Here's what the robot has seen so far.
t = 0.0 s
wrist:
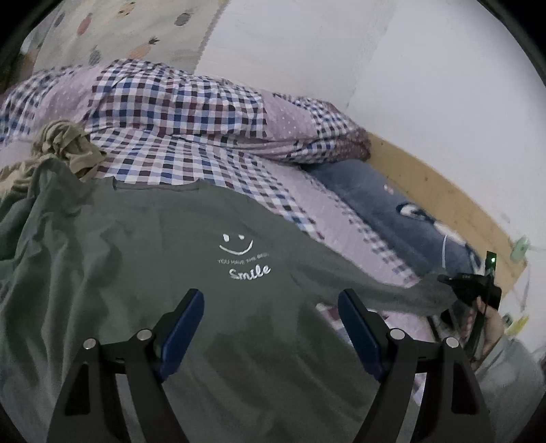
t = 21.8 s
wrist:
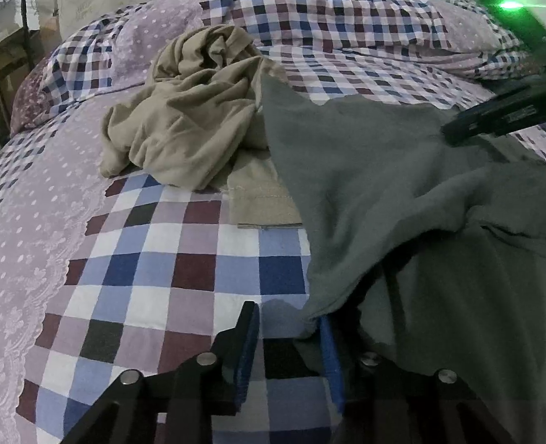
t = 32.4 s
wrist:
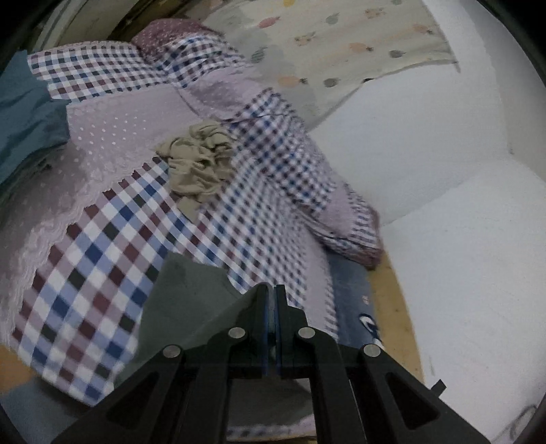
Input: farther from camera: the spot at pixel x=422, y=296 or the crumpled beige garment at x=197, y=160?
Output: The spot at pixel x=422, y=296
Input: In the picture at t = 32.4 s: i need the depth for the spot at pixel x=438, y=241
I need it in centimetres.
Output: Approx. 122.9 centimetres
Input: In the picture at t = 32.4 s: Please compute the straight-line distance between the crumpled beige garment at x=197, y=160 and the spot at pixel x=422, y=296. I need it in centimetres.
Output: Approx. 146.8 centimetres
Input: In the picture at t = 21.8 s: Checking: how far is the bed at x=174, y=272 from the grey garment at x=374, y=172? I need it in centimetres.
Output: Approx. 14.3 centimetres
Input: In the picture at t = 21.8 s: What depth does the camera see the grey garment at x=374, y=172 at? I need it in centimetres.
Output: Approx. 16.6 centimetres
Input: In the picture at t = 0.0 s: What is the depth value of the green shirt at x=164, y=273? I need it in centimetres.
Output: Approx. 21.6 centimetres
